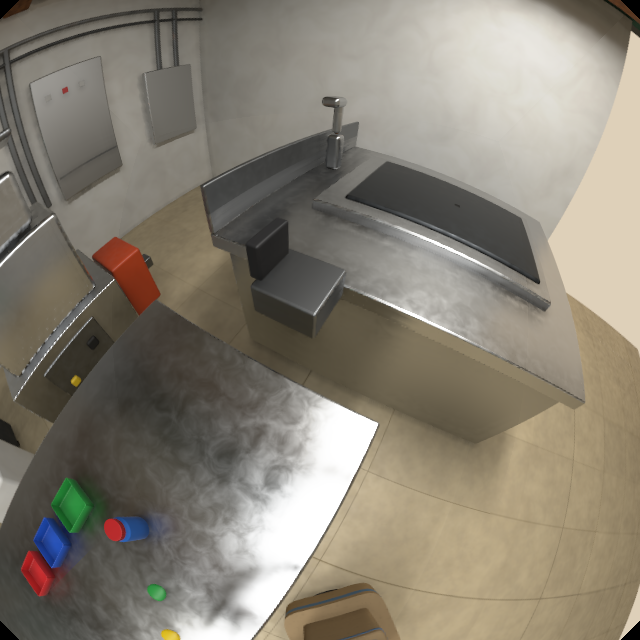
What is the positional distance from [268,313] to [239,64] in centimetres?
320.5

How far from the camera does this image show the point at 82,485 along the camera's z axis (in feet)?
1.511

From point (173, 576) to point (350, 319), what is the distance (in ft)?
3.741

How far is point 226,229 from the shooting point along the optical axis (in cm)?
111.5

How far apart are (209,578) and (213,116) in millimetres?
4206

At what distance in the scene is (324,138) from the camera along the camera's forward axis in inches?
60.02

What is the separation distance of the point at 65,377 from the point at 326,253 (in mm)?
1511

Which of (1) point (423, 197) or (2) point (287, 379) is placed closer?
(2) point (287, 379)

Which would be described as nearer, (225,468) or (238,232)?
(225,468)

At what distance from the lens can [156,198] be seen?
2.742 meters

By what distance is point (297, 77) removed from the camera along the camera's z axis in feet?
6.270

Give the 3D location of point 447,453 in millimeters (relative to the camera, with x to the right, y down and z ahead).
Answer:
(812, 850, 1402)

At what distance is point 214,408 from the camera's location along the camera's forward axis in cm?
68.9

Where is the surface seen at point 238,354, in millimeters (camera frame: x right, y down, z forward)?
(-256, 109, 801)

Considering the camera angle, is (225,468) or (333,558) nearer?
(225,468)

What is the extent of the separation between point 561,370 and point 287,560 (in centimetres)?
120.1

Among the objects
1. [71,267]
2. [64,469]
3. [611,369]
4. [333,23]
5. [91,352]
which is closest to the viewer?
[64,469]

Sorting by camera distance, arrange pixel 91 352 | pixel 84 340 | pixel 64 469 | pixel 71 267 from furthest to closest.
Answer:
pixel 91 352 → pixel 84 340 → pixel 71 267 → pixel 64 469

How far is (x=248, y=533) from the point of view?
1.613 feet

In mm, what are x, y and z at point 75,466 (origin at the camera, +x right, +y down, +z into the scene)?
(-779, 467, 488)

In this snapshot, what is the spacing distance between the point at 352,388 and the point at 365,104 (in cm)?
251.7

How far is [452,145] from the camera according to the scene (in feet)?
6.043

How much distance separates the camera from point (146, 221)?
271.8cm
